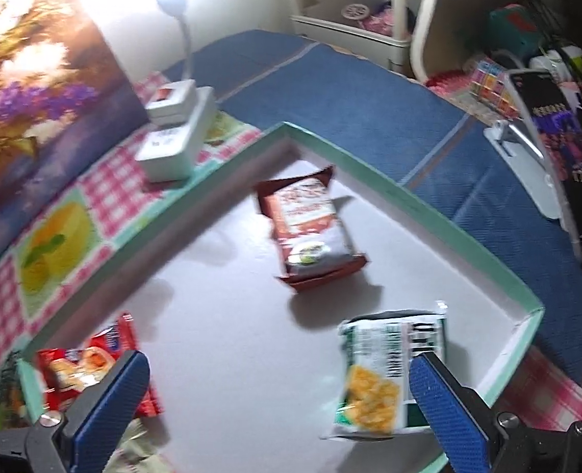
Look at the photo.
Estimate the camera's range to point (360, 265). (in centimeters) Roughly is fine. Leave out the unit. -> 18
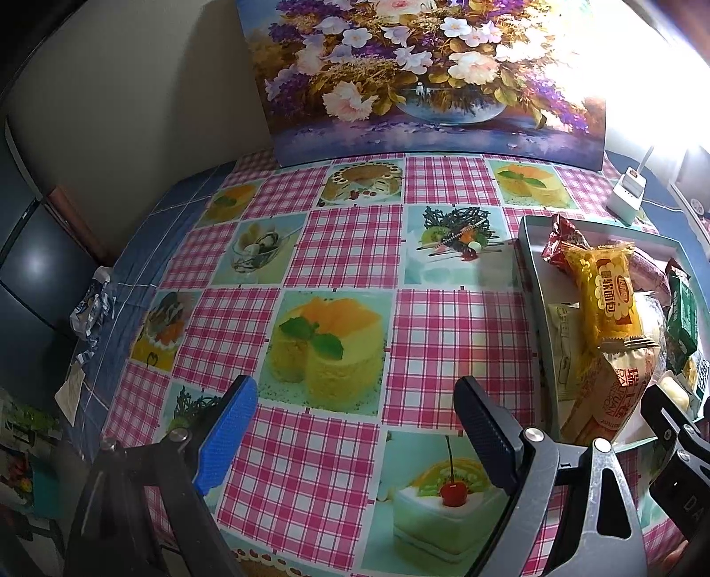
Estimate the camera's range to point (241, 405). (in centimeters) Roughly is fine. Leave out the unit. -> 9
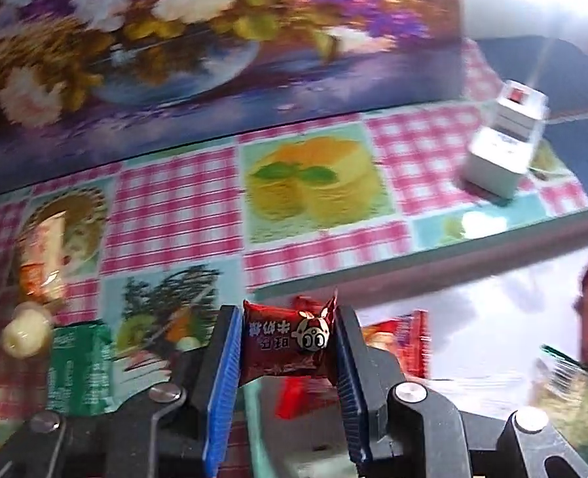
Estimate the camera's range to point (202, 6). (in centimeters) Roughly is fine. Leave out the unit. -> 30
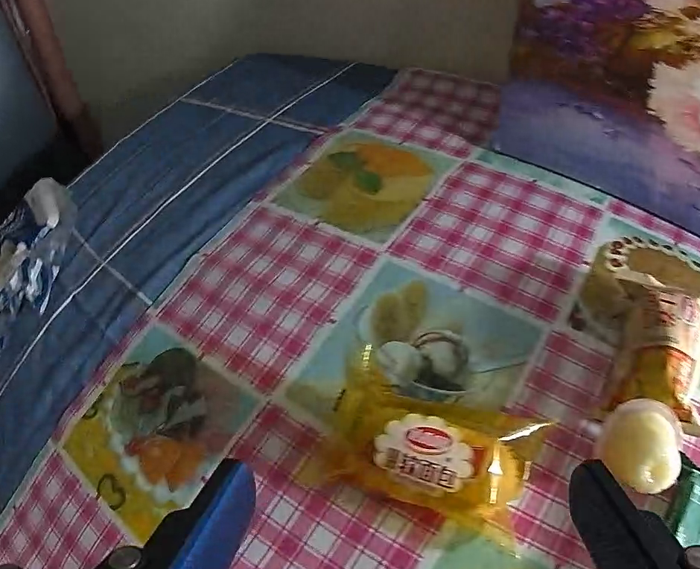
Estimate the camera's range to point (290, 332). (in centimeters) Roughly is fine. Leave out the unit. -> 29
